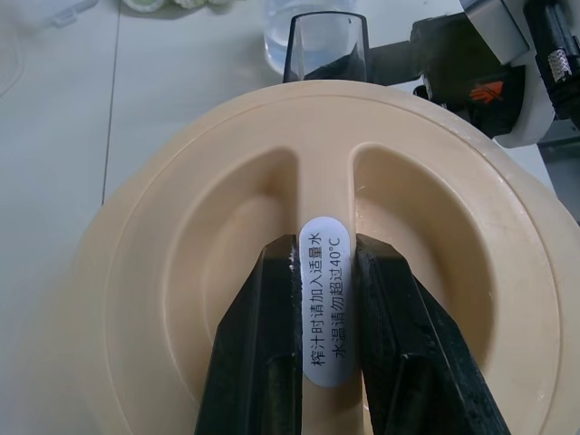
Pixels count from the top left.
viewer distance to the round cream-yellow plastic lid at (182, 227) (centimetres) ... 10
which nearer the point at (401, 285) vs the point at (142, 286) ... point at (401, 285)
estimated depth of the point at (222, 188) (centimetres) ... 11
camera-to-point at (333, 250) distance (centimetres) ... 9
the point at (148, 269) camera depth (centimetres) ... 10
depth to the point at (169, 329) (centimetres) ... 9
point-to-point distance the point at (88, 318)–the round cream-yellow plastic lid at (182, 227) (centimetres) ... 3
depth reading for the point at (88, 318) (centimetres) ... 9
